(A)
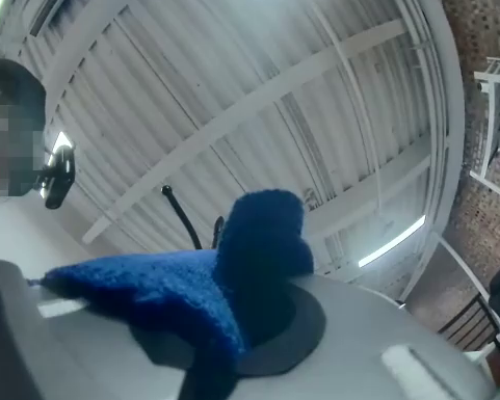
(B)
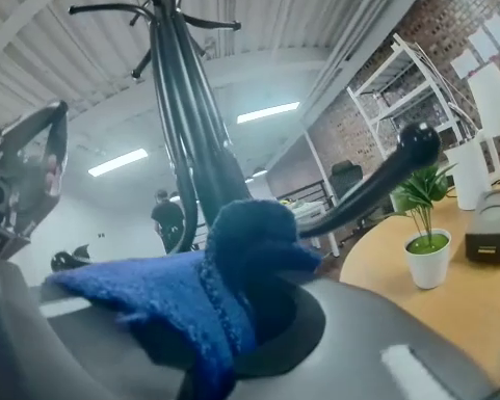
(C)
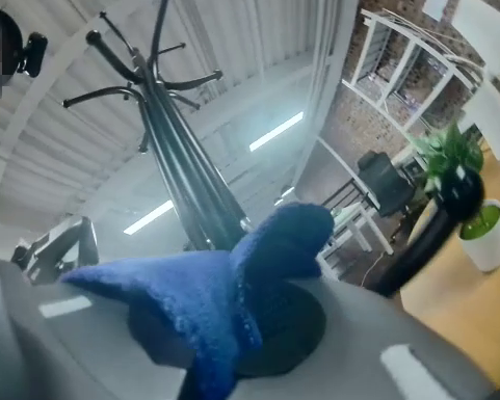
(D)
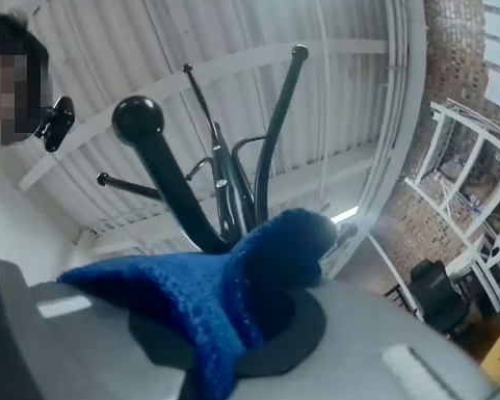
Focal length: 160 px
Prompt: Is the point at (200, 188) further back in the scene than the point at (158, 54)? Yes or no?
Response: Yes.

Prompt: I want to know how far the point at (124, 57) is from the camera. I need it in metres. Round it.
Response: 0.8 m.

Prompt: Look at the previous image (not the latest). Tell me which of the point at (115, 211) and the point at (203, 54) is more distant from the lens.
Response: The point at (115, 211).

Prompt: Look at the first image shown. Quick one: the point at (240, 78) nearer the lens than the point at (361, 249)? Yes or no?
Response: Yes.

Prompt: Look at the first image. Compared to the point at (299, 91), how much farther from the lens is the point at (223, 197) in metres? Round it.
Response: 0.6 m.

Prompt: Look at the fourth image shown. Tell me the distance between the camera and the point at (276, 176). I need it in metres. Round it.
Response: 2.3 m.

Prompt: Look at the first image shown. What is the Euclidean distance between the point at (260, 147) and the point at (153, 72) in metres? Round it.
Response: 1.3 m.

